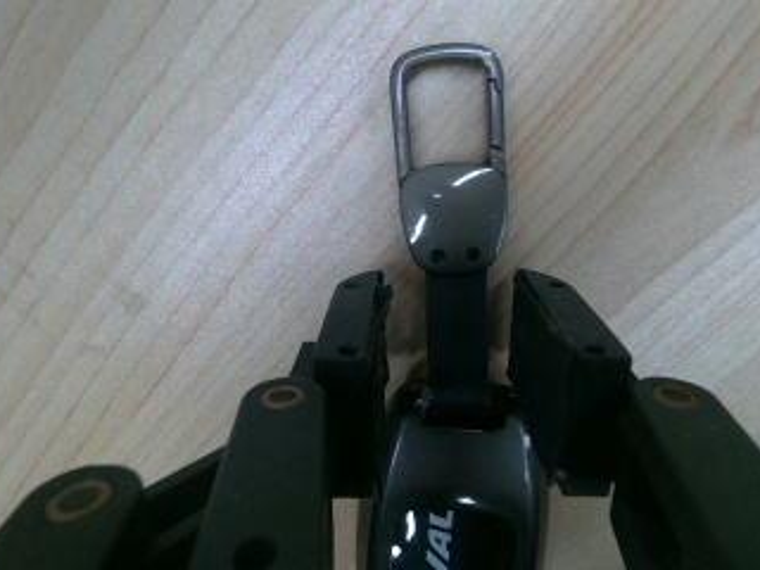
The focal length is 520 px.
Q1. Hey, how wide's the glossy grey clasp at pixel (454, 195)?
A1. ~0.8 in.

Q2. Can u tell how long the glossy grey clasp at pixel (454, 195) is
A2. ~1.7 in.

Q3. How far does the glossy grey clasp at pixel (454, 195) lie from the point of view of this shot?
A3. ~3.9 in.

